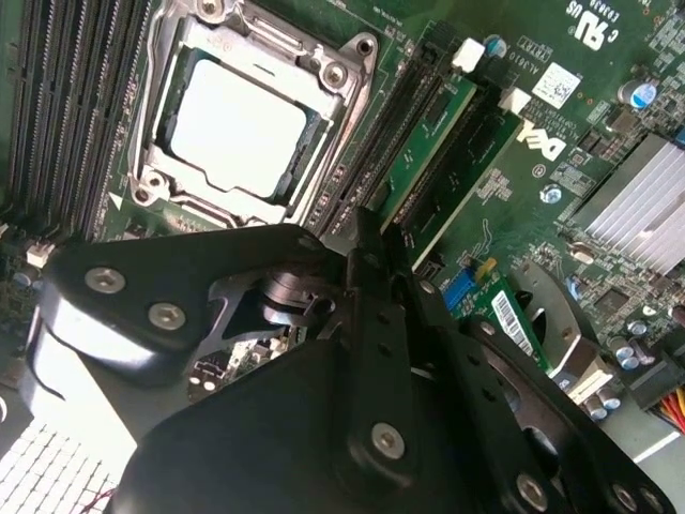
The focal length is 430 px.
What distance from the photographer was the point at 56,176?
17.8cm

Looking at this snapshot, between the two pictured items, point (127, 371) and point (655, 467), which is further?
point (655, 467)

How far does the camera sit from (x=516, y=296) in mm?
159

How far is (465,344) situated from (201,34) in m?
0.13

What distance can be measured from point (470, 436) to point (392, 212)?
0.10m

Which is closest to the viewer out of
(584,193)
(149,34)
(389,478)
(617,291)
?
(389,478)

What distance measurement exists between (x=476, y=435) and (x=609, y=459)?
3.7 centimetres

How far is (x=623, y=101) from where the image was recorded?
15.1 centimetres

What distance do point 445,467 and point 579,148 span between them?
0.14 metres

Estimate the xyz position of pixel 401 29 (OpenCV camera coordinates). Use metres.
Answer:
(0.021, -0.077, 0.144)

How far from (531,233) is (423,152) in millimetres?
67

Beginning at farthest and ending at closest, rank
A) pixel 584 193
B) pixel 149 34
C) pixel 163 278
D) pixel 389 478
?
pixel 584 193 → pixel 149 34 → pixel 163 278 → pixel 389 478

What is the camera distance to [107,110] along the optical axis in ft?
0.53

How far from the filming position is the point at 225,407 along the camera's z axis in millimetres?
67

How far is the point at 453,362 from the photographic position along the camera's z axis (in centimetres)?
9.2

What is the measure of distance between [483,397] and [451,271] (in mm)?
114

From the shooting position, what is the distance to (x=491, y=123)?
0.14m

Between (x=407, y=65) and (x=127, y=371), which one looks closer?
(x=127, y=371)

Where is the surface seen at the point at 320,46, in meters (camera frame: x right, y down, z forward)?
(-0.007, -0.071, 0.144)

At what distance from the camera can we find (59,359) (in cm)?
7.3

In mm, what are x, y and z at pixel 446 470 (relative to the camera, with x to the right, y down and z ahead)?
(18, 37, 71)

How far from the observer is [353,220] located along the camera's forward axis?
16.2 centimetres

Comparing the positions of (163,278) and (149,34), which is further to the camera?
(149,34)
